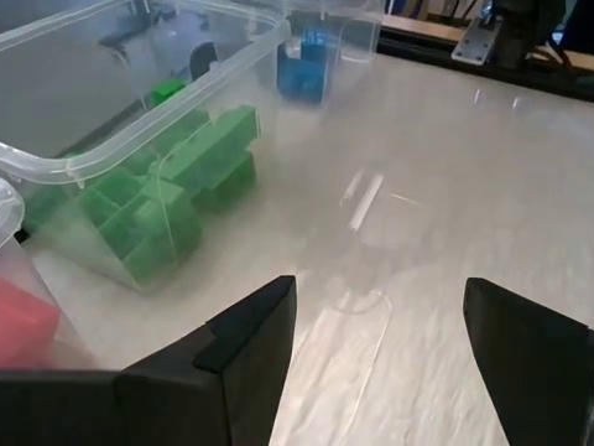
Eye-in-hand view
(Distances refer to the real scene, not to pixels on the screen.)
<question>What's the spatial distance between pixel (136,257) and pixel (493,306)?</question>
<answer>It comes to 29.0 cm.</answer>
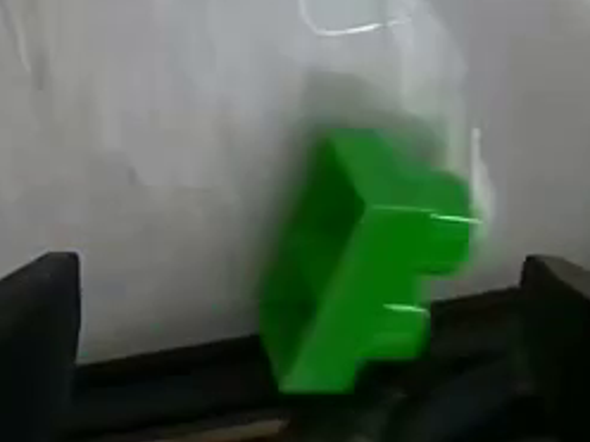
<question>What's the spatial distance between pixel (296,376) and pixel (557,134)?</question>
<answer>It comes to 9.7 cm.</answer>
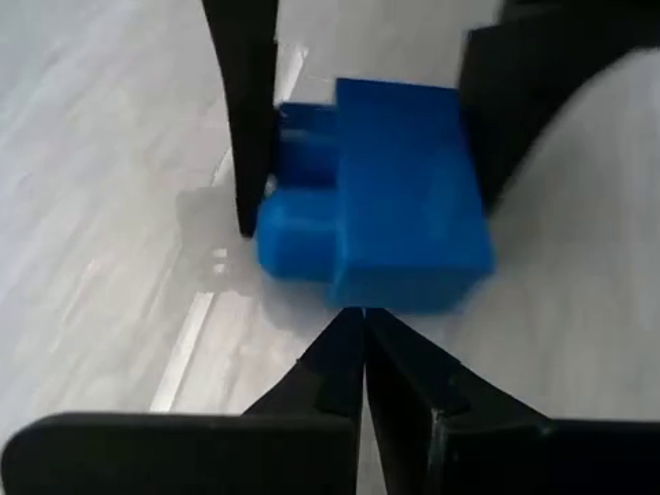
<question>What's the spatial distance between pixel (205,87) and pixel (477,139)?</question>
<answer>It comes to 10.6 cm.</answer>
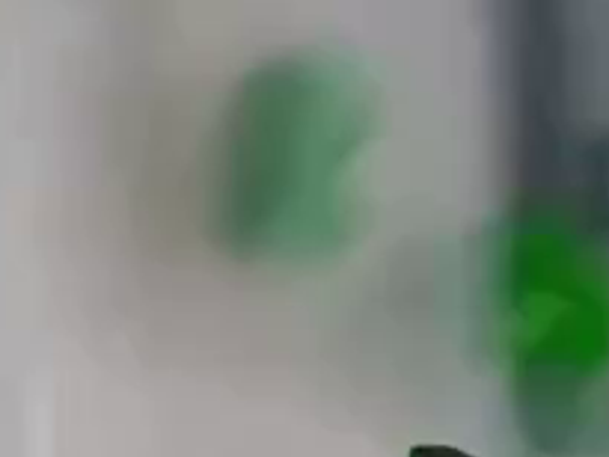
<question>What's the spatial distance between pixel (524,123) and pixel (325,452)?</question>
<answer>It comes to 15.5 cm.</answer>
